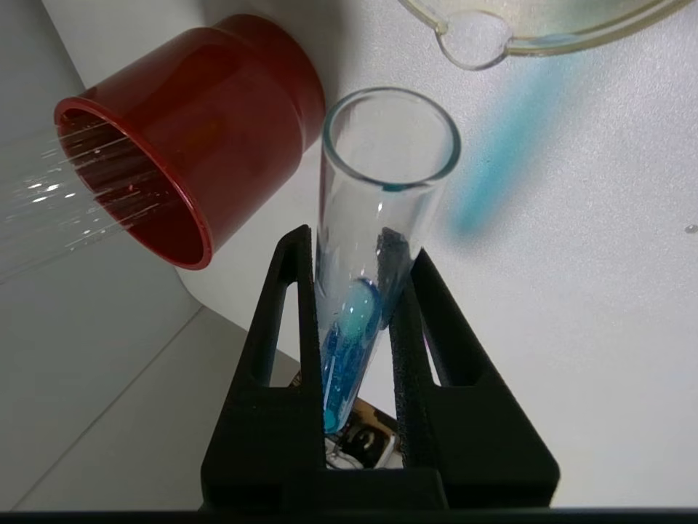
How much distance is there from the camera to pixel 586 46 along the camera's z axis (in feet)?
0.357

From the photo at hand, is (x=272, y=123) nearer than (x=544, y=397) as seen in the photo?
Yes

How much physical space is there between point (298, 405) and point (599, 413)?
248mm

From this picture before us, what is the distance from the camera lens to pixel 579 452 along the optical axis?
310 mm

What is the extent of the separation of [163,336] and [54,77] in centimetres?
31.1

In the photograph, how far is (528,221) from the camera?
20.6 centimetres

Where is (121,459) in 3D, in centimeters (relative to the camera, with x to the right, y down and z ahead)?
(-27.2, 23.7, 54.0)

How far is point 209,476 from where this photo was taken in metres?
0.067

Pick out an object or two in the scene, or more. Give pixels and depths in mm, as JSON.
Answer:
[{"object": "container", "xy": [475, 52], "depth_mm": 123}, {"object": "dark red cup", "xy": [198, 124], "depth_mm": 164}]

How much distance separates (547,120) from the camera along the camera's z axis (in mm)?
171

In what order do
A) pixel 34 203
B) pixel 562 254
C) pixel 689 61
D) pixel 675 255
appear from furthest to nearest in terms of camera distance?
pixel 34 203, pixel 562 254, pixel 675 255, pixel 689 61

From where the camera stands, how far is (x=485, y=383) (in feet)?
0.271

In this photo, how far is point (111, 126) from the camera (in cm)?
19.0

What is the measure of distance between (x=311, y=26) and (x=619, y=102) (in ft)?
0.391

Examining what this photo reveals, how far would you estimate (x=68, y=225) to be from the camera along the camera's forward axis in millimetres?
378

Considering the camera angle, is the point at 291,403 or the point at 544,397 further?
the point at 544,397

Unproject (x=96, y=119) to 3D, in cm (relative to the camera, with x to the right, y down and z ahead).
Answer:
(-10.2, -5.8, 18.1)

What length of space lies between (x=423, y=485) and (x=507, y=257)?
17.9cm
